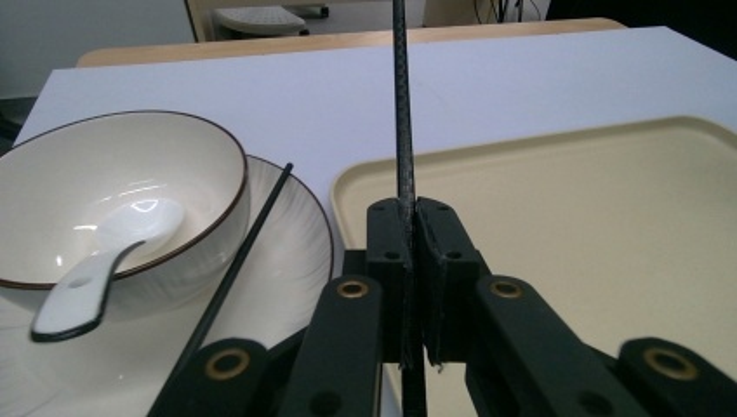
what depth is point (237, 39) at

181.1 cm

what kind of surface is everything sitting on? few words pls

a white-topped table

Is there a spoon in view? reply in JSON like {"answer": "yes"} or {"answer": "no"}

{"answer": "yes"}

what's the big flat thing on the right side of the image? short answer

a beige tray

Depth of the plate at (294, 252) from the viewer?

22.3 cm

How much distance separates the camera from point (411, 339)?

8.4 cm

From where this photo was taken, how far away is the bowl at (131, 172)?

20.7 cm

